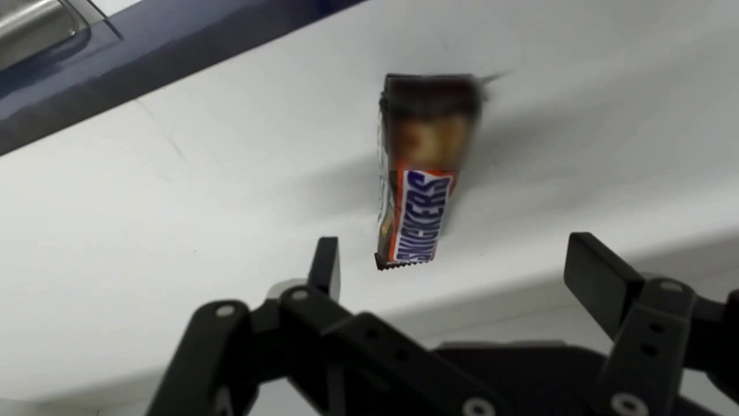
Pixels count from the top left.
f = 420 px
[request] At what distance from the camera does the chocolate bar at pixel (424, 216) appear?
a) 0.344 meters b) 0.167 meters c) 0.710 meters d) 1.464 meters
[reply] b
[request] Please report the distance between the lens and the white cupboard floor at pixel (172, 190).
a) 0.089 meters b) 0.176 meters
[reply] b
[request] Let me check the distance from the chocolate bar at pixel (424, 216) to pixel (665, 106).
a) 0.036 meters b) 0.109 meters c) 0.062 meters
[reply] b
